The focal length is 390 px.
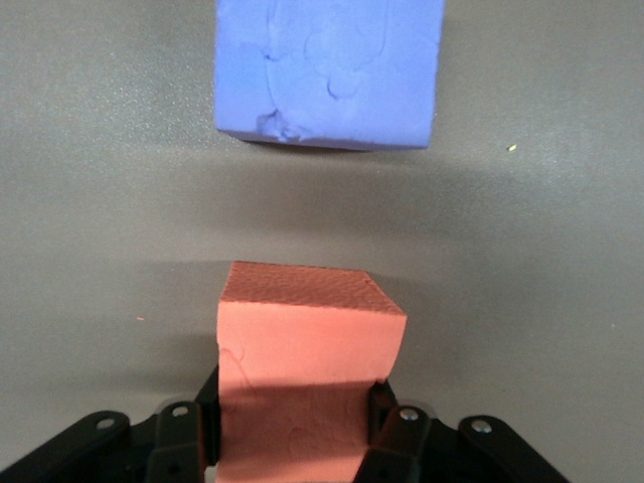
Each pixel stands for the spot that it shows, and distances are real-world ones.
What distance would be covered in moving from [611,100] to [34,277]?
0.864 ft

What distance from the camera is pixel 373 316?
0.123 meters

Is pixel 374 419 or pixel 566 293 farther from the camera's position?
pixel 566 293

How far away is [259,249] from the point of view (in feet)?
0.560

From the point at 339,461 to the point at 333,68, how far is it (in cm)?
12.3

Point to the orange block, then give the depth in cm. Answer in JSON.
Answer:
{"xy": [302, 373], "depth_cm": 12.4}

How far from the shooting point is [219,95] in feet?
0.342

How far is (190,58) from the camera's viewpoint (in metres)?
0.151

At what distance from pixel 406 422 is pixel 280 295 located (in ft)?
0.175

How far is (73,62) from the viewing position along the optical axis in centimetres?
14.7

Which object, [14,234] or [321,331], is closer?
[321,331]

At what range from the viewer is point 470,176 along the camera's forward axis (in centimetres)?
17.5

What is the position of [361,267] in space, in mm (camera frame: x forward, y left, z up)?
(178, -17, -10)

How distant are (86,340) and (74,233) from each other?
0.048 meters

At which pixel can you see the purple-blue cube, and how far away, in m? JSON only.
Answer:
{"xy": [329, 70], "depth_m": 0.105}

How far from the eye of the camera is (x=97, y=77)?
14.9 cm

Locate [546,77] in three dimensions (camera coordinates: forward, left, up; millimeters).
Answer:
(169, -97, 73)

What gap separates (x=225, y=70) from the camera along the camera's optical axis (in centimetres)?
10.3

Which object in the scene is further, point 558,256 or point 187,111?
point 558,256
